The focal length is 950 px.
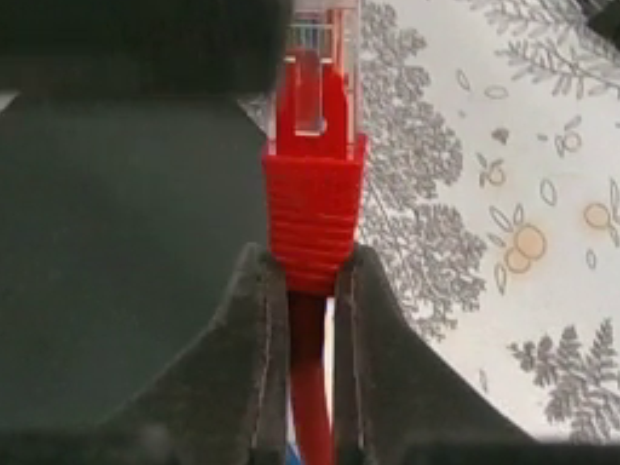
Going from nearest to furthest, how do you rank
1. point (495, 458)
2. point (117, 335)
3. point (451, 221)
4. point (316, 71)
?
point (495, 458) → point (316, 71) → point (117, 335) → point (451, 221)

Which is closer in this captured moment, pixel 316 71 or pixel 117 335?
pixel 316 71

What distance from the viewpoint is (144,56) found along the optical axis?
0.078 metres

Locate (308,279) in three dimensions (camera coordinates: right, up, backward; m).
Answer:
(0.000, -0.006, -0.127)

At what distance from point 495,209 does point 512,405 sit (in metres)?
0.063

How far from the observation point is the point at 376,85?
328 millimetres

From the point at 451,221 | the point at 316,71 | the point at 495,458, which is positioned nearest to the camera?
the point at 495,458

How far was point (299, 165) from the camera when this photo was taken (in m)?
0.124

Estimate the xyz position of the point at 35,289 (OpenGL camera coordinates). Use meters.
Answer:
(-0.085, -0.017, -0.297)

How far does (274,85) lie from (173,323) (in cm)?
21.7

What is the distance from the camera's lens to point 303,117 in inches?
4.84

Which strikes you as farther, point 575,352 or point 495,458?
point 575,352

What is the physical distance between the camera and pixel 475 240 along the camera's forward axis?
1.037 feet

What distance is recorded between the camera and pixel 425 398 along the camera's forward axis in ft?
0.288

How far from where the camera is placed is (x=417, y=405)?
8.6cm

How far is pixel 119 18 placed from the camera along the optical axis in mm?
76

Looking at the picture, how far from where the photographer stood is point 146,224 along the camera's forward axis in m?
0.299

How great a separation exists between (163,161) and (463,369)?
117 millimetres

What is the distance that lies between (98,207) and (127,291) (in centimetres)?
2.9

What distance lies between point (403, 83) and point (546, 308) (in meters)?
0.090

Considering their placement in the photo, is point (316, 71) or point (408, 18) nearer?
point (316, 71)

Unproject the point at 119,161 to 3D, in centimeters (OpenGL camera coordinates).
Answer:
(-6.0, 2.3, -30.2)

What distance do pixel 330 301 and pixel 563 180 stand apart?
219mm
